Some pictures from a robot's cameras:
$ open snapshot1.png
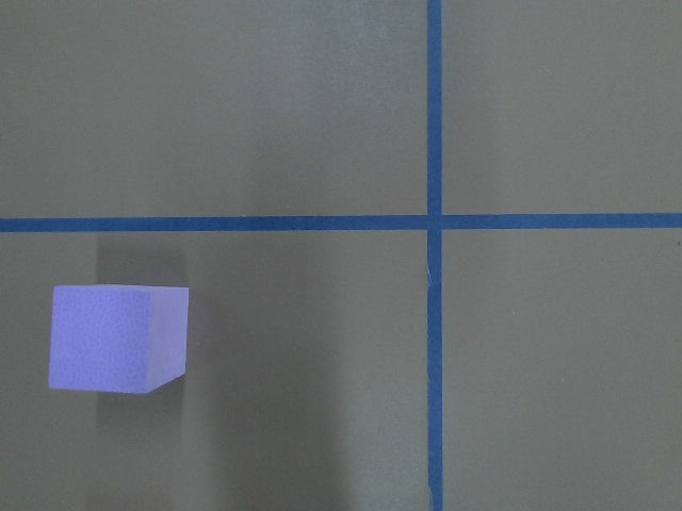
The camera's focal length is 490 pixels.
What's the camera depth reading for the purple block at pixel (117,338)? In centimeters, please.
28.9
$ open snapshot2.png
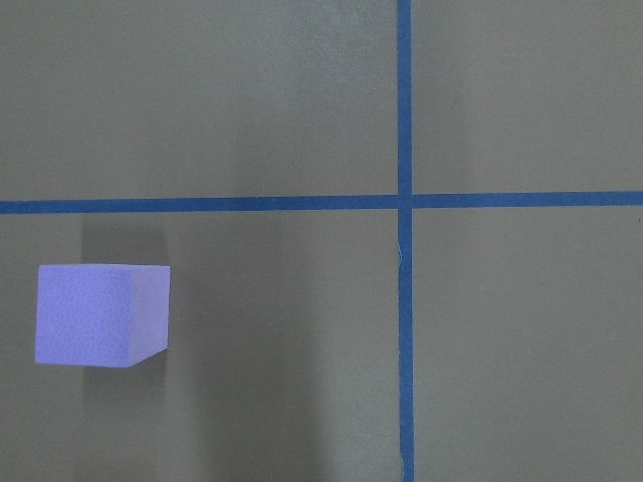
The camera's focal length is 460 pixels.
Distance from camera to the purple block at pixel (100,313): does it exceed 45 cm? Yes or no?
No.
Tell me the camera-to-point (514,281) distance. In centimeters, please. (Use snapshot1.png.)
33.7
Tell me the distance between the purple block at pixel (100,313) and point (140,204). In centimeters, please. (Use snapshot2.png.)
9.4
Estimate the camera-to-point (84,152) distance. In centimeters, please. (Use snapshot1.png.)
35.5
